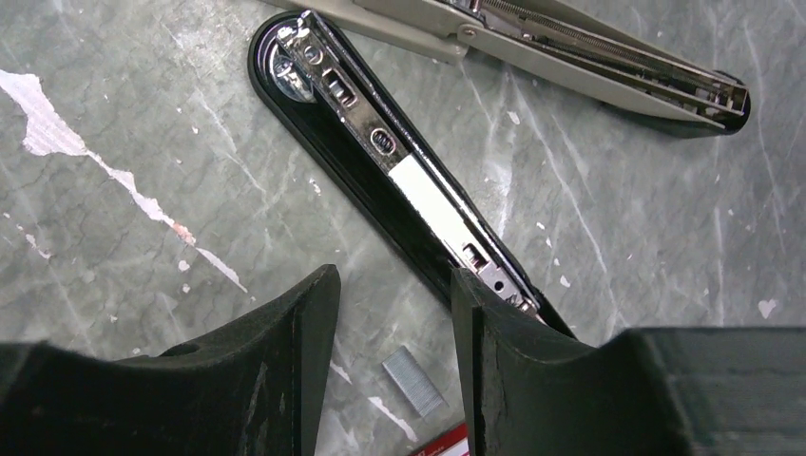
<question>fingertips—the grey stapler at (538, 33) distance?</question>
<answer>About 11.6 centimeters.</answer>
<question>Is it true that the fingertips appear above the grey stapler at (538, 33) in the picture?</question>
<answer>No.</answer>
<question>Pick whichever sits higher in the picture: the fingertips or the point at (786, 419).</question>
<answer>The fingertips.</answer>
